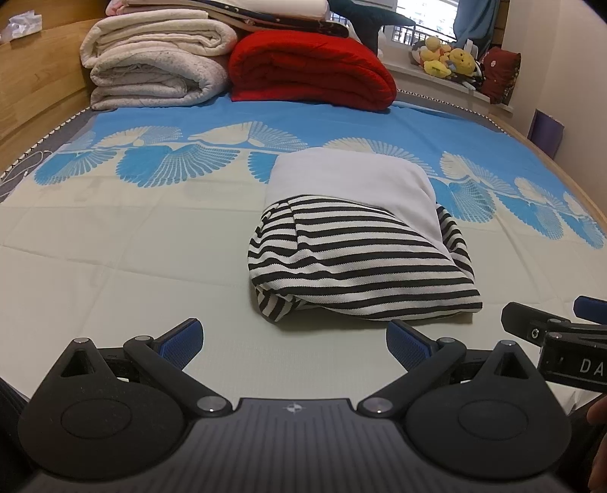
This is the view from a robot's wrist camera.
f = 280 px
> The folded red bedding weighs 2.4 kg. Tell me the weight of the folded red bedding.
The folded red bedding weighs 2.4 kg.
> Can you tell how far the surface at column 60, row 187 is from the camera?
approximately 16.8 inches
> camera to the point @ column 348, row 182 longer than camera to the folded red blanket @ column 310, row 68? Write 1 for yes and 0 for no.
0
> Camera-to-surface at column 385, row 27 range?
approximately 61.2 inches
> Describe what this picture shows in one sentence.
A gripper with two dark jaws faces a bundle of striped and white fabric lying on a bed-like surface, with folded bedding and plush toys in the background.
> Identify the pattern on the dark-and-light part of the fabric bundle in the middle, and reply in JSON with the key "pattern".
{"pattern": "black and white stripes"}
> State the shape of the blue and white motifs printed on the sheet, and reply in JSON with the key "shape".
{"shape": "fan-like"}
